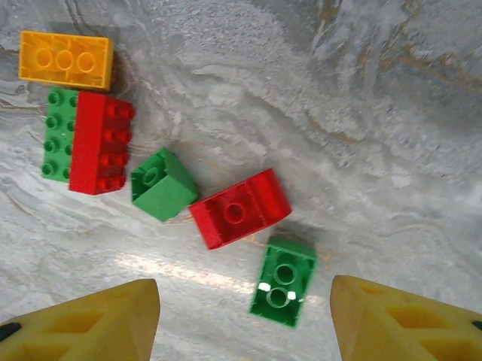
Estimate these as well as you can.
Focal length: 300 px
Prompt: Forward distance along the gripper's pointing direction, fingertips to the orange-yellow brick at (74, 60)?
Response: around 0.139 m

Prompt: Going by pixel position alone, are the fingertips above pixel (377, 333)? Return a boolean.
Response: true

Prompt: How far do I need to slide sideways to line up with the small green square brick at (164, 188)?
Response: left: 0.049 m

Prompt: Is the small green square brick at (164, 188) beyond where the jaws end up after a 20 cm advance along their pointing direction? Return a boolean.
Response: false

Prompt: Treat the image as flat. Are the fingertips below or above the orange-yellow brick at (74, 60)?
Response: below

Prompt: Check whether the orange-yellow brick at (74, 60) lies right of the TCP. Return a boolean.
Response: false

